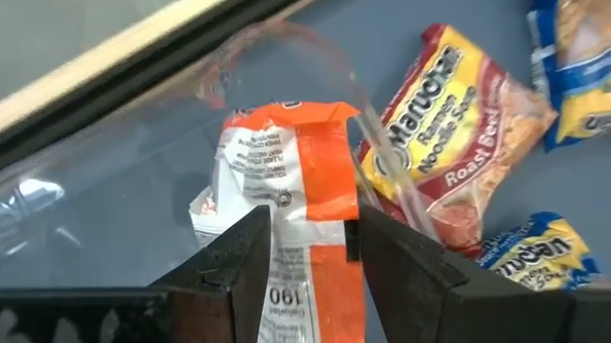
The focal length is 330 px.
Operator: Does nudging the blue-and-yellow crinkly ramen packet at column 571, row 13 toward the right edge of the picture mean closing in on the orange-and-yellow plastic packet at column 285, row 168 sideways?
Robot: no
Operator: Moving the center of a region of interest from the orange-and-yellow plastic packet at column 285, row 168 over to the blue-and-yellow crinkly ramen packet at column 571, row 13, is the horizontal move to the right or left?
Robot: right
